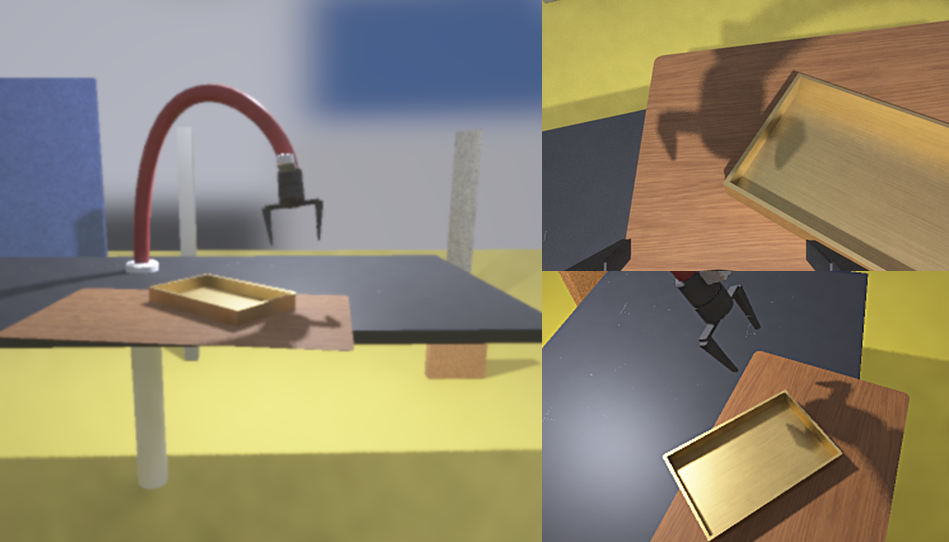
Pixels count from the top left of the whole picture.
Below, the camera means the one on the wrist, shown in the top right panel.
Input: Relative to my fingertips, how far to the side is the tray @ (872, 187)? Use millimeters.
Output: Right: 164 mm
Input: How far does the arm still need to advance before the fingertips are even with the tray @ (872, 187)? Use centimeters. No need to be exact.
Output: 13 cm
